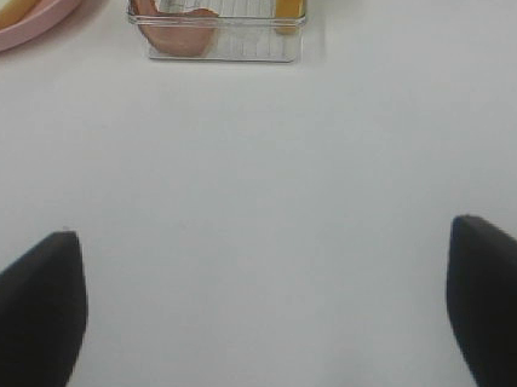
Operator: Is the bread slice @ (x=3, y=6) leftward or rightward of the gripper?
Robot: Left.
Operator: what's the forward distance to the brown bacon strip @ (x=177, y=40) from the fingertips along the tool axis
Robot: 13.7 inches.
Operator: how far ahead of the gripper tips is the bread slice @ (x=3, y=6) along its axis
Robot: 15.0 inches.
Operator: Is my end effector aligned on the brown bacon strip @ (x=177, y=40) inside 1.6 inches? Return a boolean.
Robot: False
